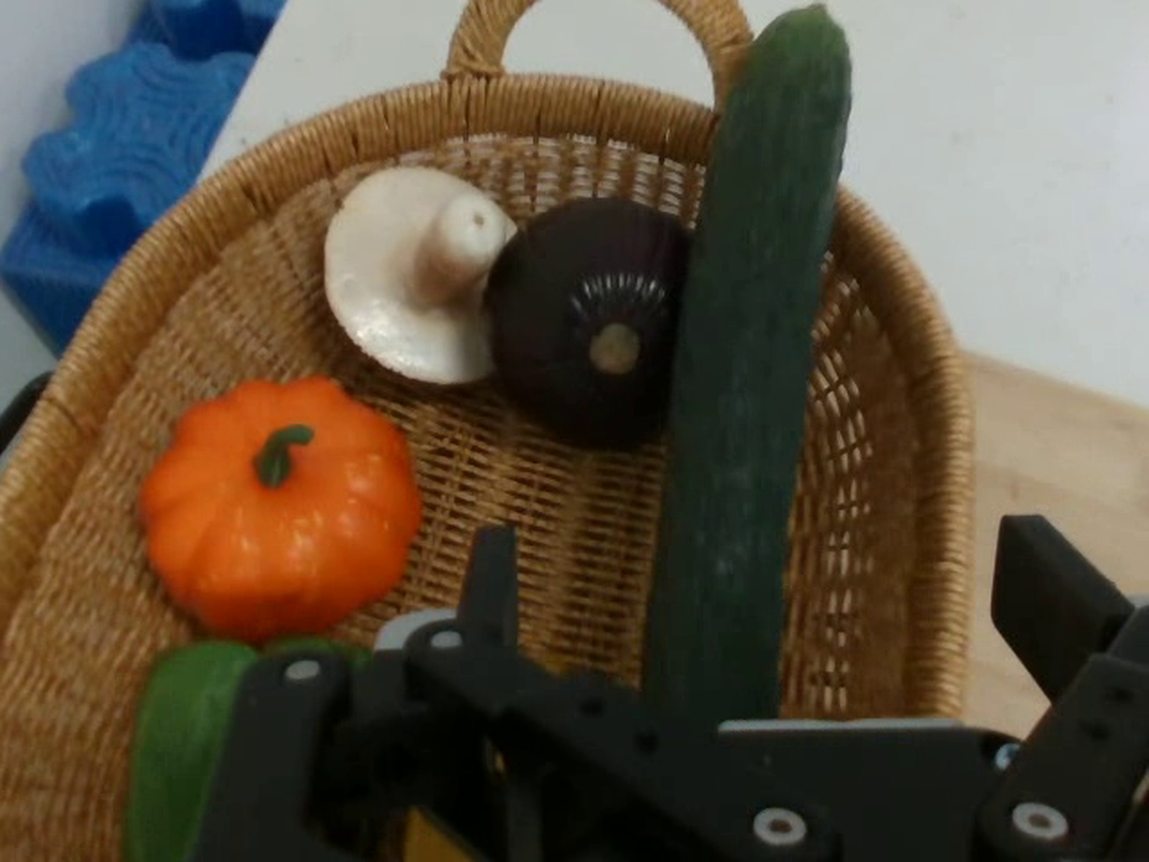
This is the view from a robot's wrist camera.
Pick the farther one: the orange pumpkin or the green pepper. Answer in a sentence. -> The orange pumpkin lies farther out.
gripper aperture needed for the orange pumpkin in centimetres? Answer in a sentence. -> It measures about 8.0 centimeters.
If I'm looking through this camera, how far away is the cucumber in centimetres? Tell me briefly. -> 29.4 centimeters, roughly.
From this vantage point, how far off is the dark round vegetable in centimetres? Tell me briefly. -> Approximately 32.8 centimeters.
